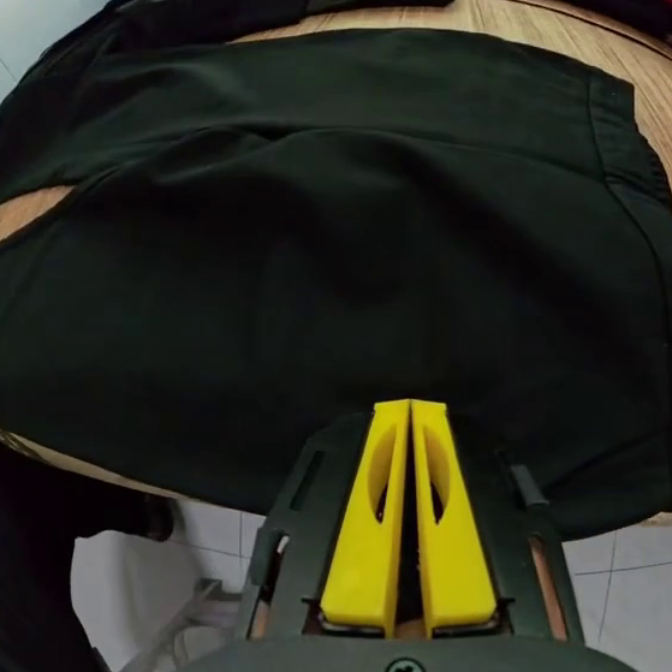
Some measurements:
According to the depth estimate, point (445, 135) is 0.176 m from the camera.
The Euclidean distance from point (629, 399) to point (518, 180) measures 0.131 m.
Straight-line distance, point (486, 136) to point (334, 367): 0.162 m.
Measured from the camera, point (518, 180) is 0.162 m away.
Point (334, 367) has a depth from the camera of 0.152 m.
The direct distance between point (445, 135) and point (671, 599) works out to 1.002 m.
